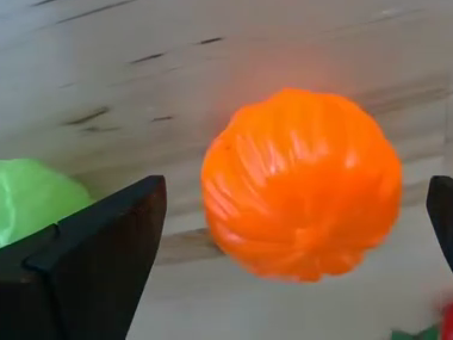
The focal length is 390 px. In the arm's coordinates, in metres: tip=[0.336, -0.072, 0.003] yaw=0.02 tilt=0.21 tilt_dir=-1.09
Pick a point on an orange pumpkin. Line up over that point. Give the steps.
Orange pumpkin: at (301, 168)
Going straight down, the gripper lands at: (307, 196)
Gap right in the image ≈ -0.006 m
Gap up in the image ≈ 0.022 m
Image right, in the arm's axes = (cos(yaw), sin(yaw)) = (cos(0.02), sin(0.02)) = (1.000, 0.020)
Image up, in the arm's axes = (-sin(yaw), cos(yaw)) = (-0.020, 1.000)
Move = gap right · image right + gap up · image up = -0.006 · (1.000, 0.020) + 0.022 · (-0.020, 1.000) = (-0.006, 0.022) m
Goal = tip + move = (0.336, -0.072) + (-0.006, 0.022) = (0.330, -0.050) m
Length of the move = √((-0.006)² + 0.022²) = 0.023 m
Lined up before moving (within 0.02 m)? 0.023 ≥ 0.02, so no
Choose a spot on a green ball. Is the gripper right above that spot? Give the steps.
Green ball: at (1, 198)
Going straight down, the gripper lands at: (307, 196)
Gap right in the image ≈ -0.074 m
Gap up in the image ≈ 0.013 m
Image right, in the arm's axes = (cos(yaw), sin(yaw)) = (cos(0.02), sin(0.02)) = (1.000, 0.020)
Image up, in the arm's axes = (-sin(yaw), cos(yaw)) = (-0.020, 1.000)
Move = gap right · image right + gap up · image up = -0.074 · (1.000, 0.020) + 0.013 · (-0.020, 1.000) = (-0.074, 0.012) m
Goal = tip + move = (0.336, -0.072) + (-0.074, 0.012) = (0.262, -0.060) m
Length of the move = √((-0.074)² + 0.012²) = 0.075 m
Lined up (within 0.02 m)? 0.075 ≥ 0.02, so no
